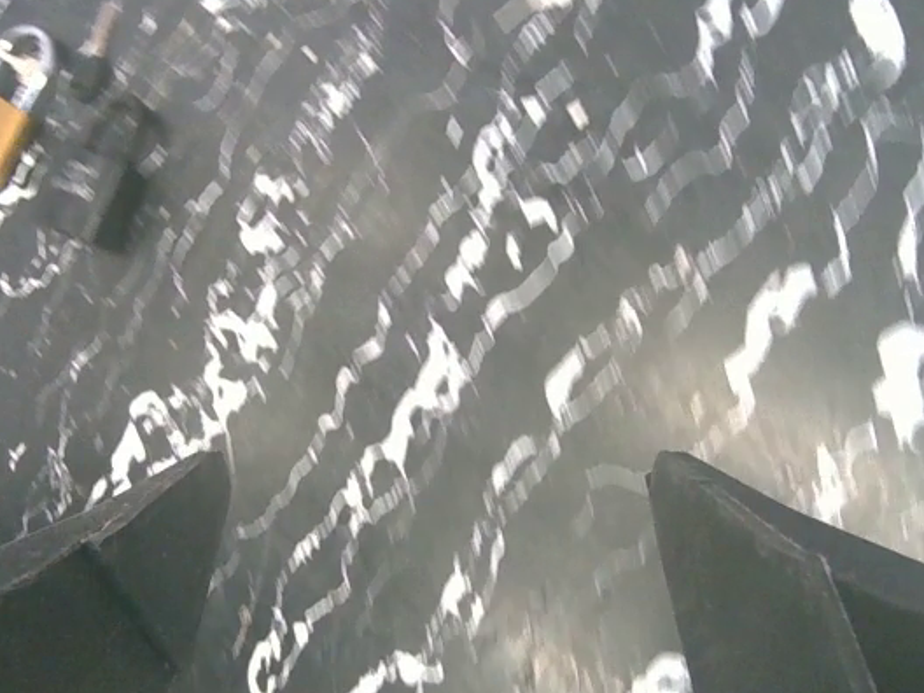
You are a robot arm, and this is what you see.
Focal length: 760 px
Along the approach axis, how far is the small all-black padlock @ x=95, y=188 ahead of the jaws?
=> 26.3cm
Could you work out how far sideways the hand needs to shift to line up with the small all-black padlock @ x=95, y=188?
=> 18.9cm to the left
